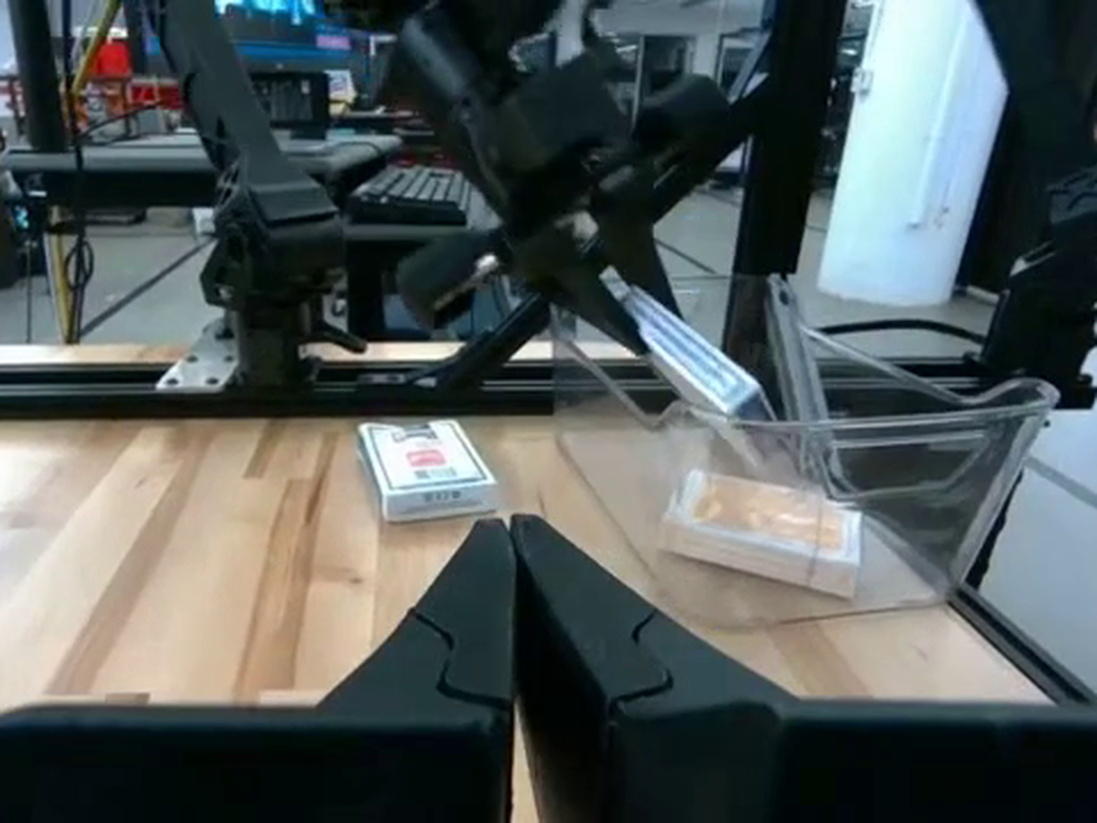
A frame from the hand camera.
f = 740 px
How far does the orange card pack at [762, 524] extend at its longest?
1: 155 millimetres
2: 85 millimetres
2
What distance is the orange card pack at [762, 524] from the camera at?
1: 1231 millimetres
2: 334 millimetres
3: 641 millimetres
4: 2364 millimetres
2
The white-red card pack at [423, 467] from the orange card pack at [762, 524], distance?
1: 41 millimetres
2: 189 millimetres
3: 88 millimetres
2
